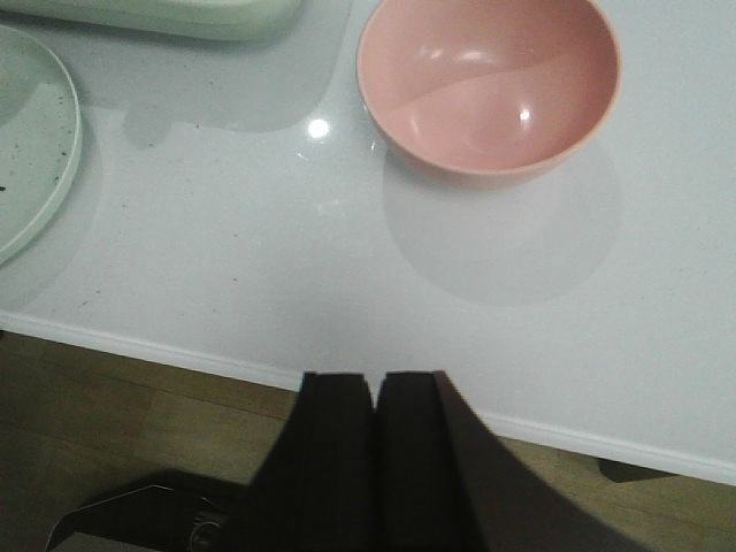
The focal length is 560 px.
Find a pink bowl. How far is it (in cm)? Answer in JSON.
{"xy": [484, 89], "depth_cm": 34.4}
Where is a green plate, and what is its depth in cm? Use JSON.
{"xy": [39, 102], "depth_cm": 36.5}
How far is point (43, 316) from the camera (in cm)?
32.1
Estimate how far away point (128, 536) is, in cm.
84.9
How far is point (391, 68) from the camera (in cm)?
31.2
